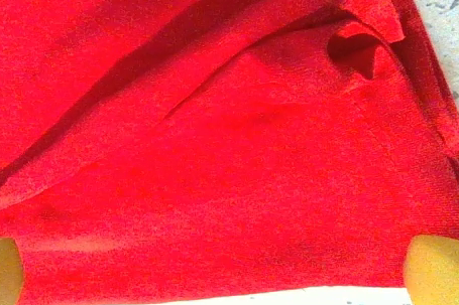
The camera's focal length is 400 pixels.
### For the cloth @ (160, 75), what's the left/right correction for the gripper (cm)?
left by 1.8 cm

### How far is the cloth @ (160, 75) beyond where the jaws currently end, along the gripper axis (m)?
0.067 m

